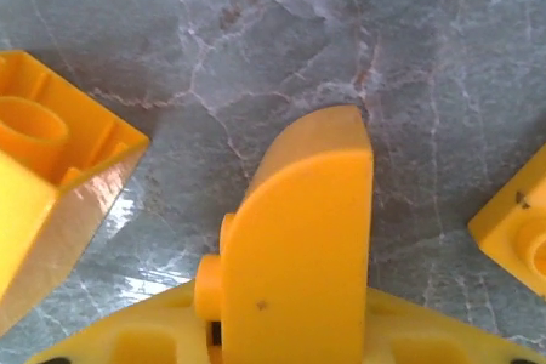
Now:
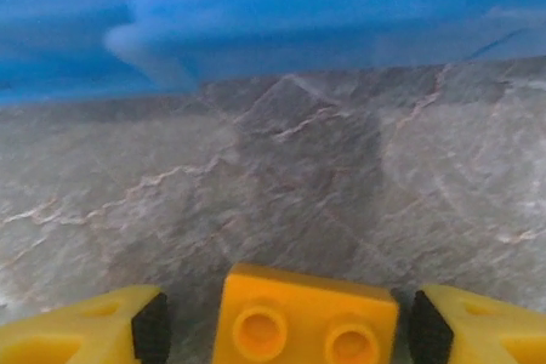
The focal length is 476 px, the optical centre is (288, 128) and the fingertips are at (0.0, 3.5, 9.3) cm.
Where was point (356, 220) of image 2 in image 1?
out of view
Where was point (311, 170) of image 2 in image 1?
out of view
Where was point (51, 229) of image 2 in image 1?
out of view
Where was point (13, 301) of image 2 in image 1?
[335, 18]
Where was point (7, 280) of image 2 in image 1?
out of view
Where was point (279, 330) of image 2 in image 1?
out of view
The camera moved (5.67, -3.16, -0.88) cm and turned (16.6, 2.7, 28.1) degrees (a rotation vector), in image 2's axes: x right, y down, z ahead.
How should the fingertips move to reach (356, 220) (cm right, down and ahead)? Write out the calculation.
Same point in image 1: out of view, so can't triangulate
Estimated depth: about 9.4 cm
Right of the camera = (x - centre x) * depth / focal length = (356 - 288) * 9.4 / 476 = 1.3 cm
Down from the camera = (y - centre y) * depth / focal length = (220 - 128) * 9.4 / 476 = 1.8 cm
Offset = (right, down, depth) - fingertips = (1.3, 1.8, 9.4) - (0.0, 3.5, 9.3) = (1.3, -1.7, 0.1) cm
Between the fingers? maybe
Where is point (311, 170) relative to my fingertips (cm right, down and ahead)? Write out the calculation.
Same point in image 1: out of view, so can't triangulate
Estimated depth: about 9.5 cm
Right of the camera = (x - centre x) * depth / focal length = (311 - 288) * 9.5 / 476 = 0.5 cm
Down from the camera = (y - centre y) * depth / focal length = (170 - 128) * 9.5 / 476 = 0.8 cm
Offset = (right, down, depth) - fingertips = (0.5, 0.8, 9.5) - (0.0, 3.5, 9.3) = (0.5, -2.7, 0.2) cm
Between the fingers? no
